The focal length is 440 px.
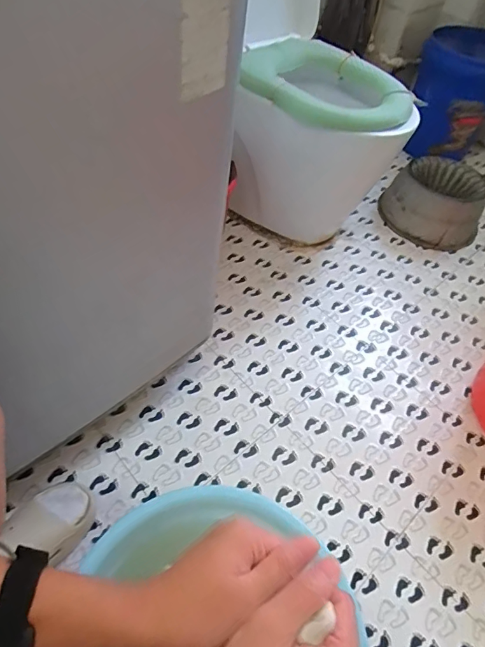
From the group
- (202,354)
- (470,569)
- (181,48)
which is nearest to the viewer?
(181,48)

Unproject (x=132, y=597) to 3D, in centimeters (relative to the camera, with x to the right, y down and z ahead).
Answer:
(-7.1, 17.4, 28.2)

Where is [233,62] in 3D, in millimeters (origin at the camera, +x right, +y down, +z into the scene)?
(-11, -292, 478)

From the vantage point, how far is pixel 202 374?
39.05 inches

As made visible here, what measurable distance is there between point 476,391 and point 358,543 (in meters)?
0.461

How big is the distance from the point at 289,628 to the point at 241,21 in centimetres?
54.6

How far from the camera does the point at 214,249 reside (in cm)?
73.8

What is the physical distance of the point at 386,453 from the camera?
3.043 feet

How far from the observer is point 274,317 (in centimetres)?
111.5

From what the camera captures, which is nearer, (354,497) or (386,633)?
(386,633)

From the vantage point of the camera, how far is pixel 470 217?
1275 mm

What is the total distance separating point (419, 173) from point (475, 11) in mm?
700

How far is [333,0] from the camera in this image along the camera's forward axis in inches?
56.13

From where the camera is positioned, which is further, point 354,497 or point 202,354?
point 202,354

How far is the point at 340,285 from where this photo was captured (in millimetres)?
1207

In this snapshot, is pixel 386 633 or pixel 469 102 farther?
pixel 469 102

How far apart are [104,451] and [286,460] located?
36.3 centimetres

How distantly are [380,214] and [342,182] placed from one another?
0.293 meters

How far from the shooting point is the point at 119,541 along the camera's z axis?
1.792 ft

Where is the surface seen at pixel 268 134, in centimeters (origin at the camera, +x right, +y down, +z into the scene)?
(6.5, -47.4, 107.4)

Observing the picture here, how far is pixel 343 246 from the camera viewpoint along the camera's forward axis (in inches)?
51.45

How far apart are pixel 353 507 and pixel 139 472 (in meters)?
0.416

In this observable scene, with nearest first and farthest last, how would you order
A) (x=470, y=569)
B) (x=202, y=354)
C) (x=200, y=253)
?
1. (x=200, y=253)
2. (x=470, y=569)
3. (x=202, y=354)
